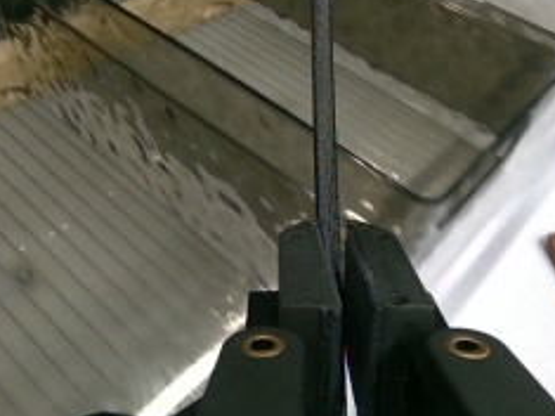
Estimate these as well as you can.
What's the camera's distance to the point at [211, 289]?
0.243m.
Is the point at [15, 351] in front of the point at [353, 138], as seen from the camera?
Yes.
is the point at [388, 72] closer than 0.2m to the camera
No.
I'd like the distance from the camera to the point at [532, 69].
0.294m.
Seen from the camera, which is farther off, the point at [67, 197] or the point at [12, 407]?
The point at [67, 197].
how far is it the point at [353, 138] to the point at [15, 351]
0.221m.
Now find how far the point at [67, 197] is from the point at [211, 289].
0.094m.
